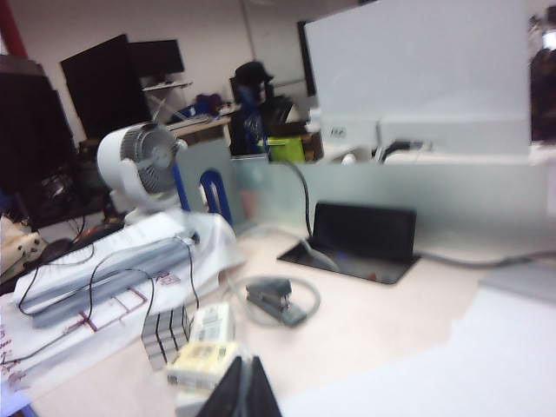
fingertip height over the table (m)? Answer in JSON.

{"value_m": 0.296}

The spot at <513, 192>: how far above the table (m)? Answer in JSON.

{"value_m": 0.109}

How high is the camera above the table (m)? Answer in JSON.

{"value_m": 0.361}

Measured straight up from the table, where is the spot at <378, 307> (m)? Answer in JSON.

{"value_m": 0.000}

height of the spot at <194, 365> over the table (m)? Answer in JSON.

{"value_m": 0.069}

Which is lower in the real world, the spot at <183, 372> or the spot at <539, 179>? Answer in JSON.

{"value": "spot at <183, 372>"}

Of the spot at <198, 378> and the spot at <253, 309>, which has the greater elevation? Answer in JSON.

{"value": "spot at <198, 378>"}

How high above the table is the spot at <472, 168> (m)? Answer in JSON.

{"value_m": 0.146}

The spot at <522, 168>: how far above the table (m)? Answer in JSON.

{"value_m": 0.148}

